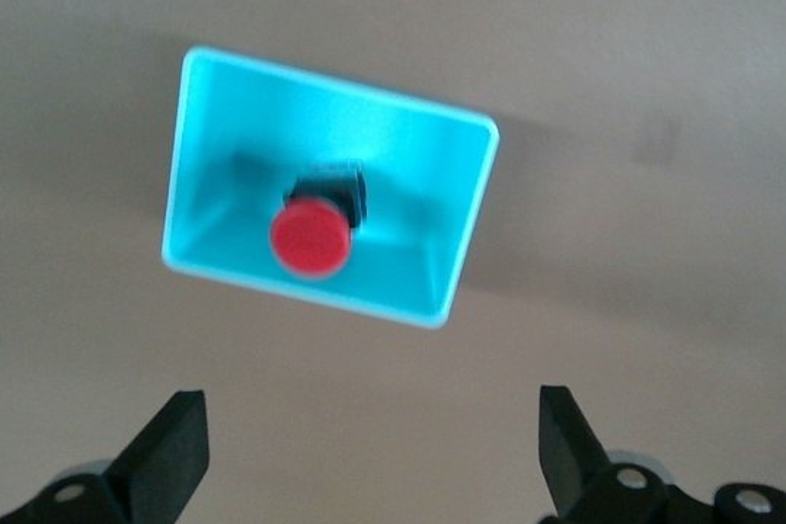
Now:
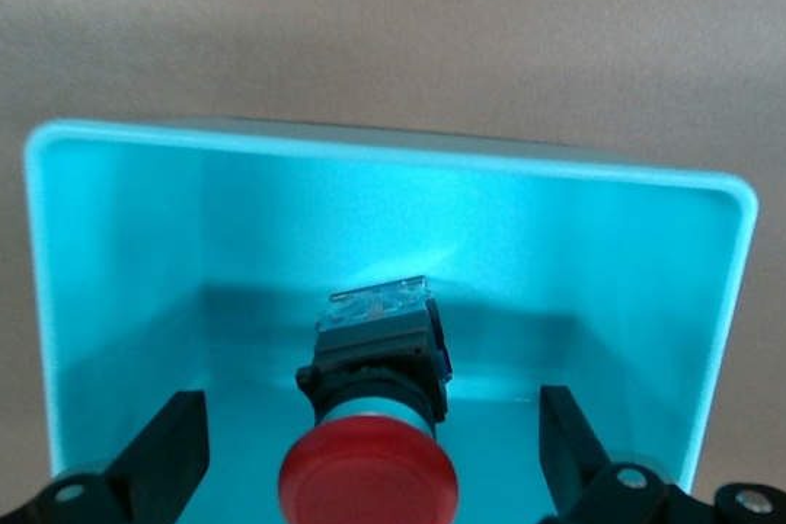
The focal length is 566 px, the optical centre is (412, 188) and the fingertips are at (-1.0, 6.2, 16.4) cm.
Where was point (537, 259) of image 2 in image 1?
[423, 164]
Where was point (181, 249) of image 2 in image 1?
[228, 126]
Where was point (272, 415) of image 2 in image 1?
[264, 227]
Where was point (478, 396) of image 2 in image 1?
[381, 241]
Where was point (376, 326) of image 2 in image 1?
[329, 178]
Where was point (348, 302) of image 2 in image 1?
[314, 169]
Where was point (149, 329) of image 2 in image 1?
[207, 170]
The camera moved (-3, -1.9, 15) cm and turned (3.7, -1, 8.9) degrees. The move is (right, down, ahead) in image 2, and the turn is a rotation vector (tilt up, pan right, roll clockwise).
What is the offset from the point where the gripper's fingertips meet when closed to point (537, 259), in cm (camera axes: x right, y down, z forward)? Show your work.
Match in image 1: (423, 164)
Lens distortion: small
Corrected for the turn = (423, 164) rotated by (-3.7, 1, -8.9) degrees = (432, 198)
Parallax in x = 432 − 537 = -105 px
Pixels from centre = 432 − 412 = 20 px
Depth = (focal length × move right − pixels from centre × move ahead) ÷ parallax = (566 × (-3) − 20 × 15) ÷ (-105) = (-1698 − 300) ÷ (-105) = -1998 ÷ (-105) = 19.0 cm
Right of the camera = (x − centre x) × depth ÷ focal length = (537 − 412) × 19.0 ÷ 566 = 4.2 cm
Down from the camera = (y − centre y) × depth ÷ focal length = (259 − 188) × 19.0 ÷ 566 = 2.4 cm
Offset = (right, down, depth) − fingertips = (4.2, 2.4, 19.0) − (-1.0, 6.2, 16.4) = (5.2, -3.8, 2.6) cm
Between the fingers? no
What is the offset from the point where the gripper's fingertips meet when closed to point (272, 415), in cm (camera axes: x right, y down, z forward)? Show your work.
Match in image 1: (264, 227)
Lens distortion: small
Corrected for the turn = (264, 227) rotated by (-3.7, 1, -8.9) degrees = (284, 285)
Parallax in y = 285 − 415 = -130 px
Pixels from centre = 285 − 188 = 97 px
Depth = (focal length × move down − pixels from centre × move ahead) ÷ parallax = (566 × (-1.9) − 97 × 15) ÷ (-130) = (-1075.4 − 1455) ÷ (-130) = -2530.4 ÷ (-130) = 19.5 cm
Right of the camera = (x − centre x) × depth ÷ focal length = (272 − 412) × 19.5 ÷ 566 = -4.8 cm
Down from the camera = (y − centre y) × depth ÷ focal length = (415 − 188) × 19.5 ÷ 566 = 7.8 cm
Offset = (right, down, depth) − fingertips = (-4.8, 7.8, 19.5) − (-1.0, 6.2, 16.4) = (-3.8, 1.6, 3.1) cm
Between the fingers? no
